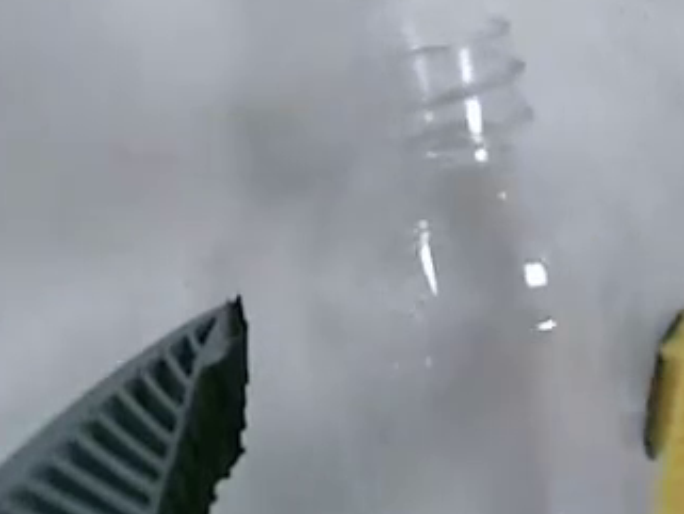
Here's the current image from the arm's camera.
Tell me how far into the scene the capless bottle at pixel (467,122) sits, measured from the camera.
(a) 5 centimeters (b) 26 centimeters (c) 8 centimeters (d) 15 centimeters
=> (d)
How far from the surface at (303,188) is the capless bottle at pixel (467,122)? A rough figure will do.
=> 3 centimeters
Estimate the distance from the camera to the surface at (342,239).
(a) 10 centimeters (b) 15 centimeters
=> (b)
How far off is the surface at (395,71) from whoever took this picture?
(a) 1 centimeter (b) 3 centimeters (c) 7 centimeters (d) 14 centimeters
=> (d)
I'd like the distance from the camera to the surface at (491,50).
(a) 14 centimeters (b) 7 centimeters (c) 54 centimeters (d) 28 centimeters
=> (a)
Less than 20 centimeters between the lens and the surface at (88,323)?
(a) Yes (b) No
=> (a)
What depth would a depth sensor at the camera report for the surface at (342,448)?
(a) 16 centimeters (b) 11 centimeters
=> (a)
